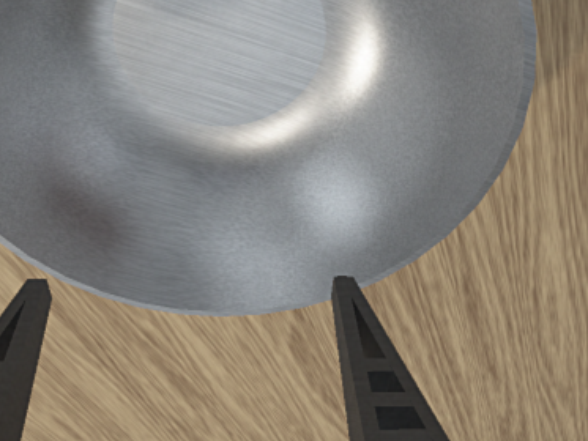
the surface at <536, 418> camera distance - 42 centimetres
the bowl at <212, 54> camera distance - 23 centimetres
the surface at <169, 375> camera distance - 37 centimetres
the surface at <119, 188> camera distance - 25 centimetres
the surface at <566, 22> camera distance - 23 centimetres
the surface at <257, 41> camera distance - 22 centimetres
